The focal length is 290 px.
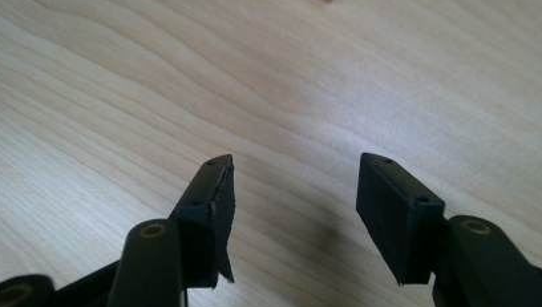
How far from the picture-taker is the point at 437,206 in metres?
0.067

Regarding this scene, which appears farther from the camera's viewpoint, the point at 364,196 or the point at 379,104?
the point at 379,104

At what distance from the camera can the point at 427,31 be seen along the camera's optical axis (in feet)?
0.466

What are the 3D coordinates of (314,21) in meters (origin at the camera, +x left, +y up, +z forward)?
(-0.022, 0.066, 0.144)

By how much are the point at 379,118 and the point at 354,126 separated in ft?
0.041

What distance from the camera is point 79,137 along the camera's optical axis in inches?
5.18

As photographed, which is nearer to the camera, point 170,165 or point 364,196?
point 364,196

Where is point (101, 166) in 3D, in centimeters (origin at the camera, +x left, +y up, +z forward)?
(7.5, -0.6, 12.8)

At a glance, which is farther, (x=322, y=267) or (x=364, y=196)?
(x=322, y=267)

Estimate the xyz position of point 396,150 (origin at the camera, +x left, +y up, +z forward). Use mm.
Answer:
(-56, 1, 128)

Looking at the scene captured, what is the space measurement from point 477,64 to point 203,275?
0.152 meters

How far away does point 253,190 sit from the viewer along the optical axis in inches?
4.92

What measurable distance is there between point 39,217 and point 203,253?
0.323 ft

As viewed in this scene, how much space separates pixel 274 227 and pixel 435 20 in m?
0.129

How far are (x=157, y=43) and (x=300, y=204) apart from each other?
104 millimetres

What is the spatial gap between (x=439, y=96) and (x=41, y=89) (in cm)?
18.8

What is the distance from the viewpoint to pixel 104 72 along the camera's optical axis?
0.139 meters

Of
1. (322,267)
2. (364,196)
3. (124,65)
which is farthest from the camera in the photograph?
(124,65)

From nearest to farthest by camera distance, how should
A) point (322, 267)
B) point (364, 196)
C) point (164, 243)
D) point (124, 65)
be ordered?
point (164, 243)
point (364, 196)
point (322, 267)
point (124, 65)

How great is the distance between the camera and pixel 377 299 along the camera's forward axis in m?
0.114

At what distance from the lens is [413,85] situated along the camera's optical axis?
13.5 centimetres

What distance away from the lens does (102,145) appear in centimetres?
13.1

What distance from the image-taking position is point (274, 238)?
120mm
